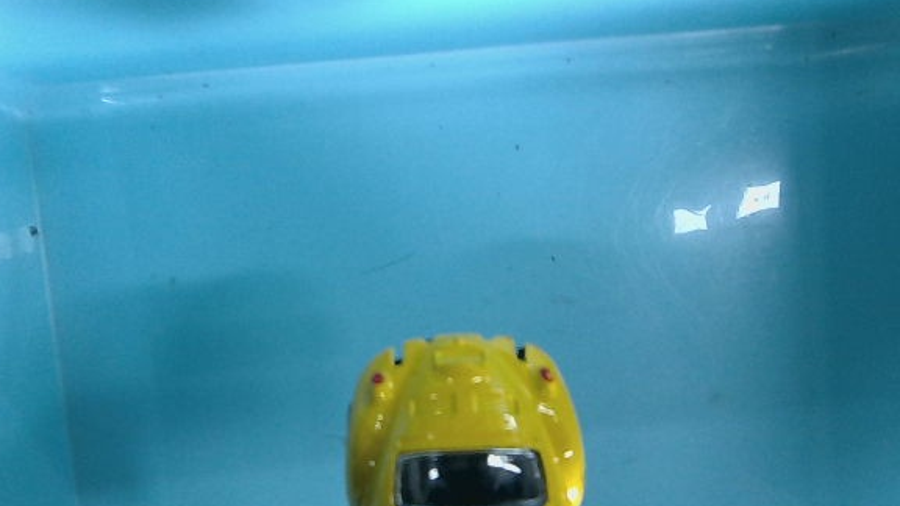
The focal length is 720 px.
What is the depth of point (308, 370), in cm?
24.5
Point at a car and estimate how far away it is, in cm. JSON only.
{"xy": [464, 428], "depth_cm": 13.5}
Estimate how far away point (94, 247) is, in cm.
23.8
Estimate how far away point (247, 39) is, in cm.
20.9
